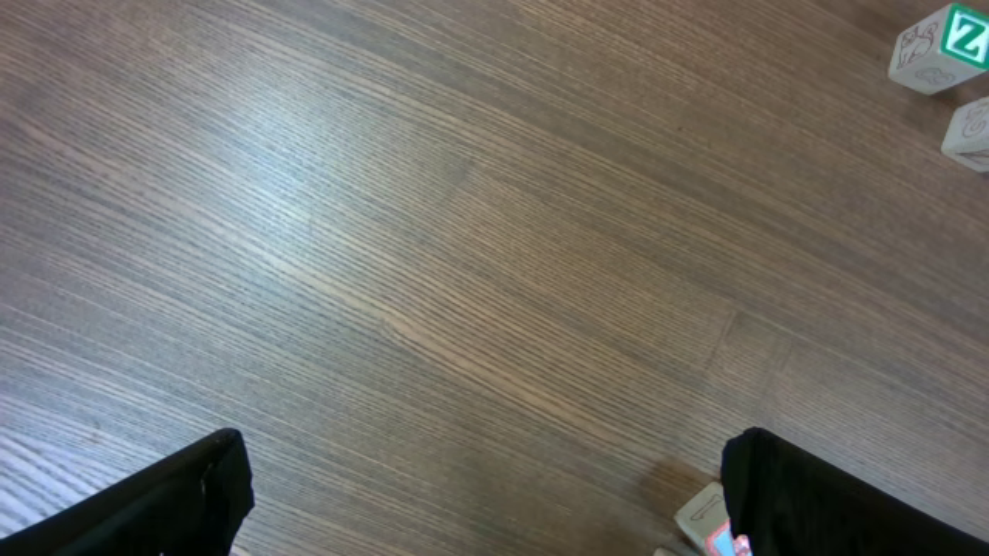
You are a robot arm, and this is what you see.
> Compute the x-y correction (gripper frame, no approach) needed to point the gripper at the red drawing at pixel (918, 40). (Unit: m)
right by 0.24 m, up by 0.07 m
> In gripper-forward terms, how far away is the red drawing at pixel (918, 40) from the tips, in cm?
24 cm
